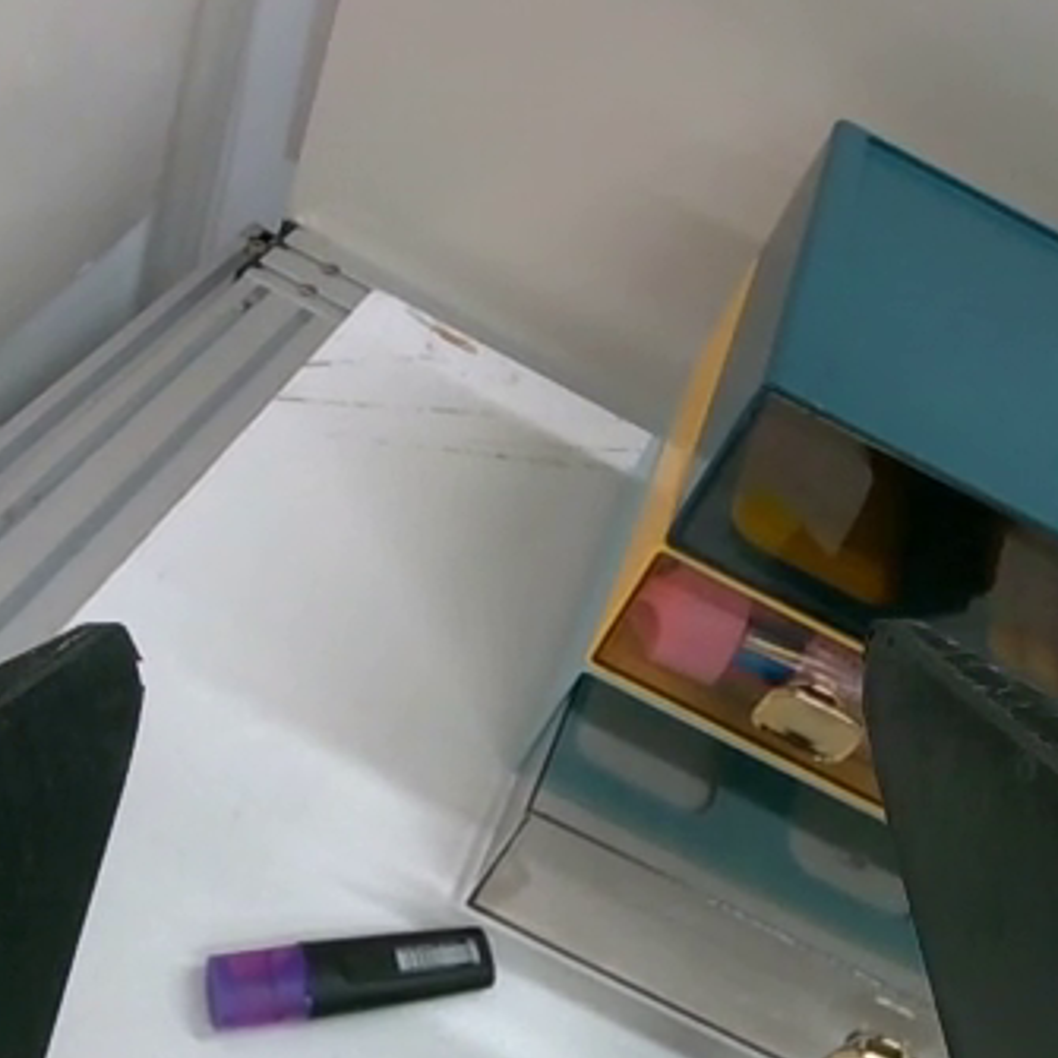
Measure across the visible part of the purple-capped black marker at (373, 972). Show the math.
Real size ≈ 10.5 cm
Opposite edges: (207, 995), (491, 956)
Size in pixels = sqrt((491 - 207)^2 + (995 - 956)^2) = 287 px
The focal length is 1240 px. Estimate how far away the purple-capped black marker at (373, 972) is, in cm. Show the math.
Distance = focal length * real size / size in pixels = 1240 * 10.5 / 287 = 45.4 cm
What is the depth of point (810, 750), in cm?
46.5
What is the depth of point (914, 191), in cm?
53.1
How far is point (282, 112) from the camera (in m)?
0.77
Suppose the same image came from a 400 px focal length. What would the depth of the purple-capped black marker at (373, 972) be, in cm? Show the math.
Distance = focal length * real size / size in pixels = 400 * 10.5 / 287 = 14.6 cm
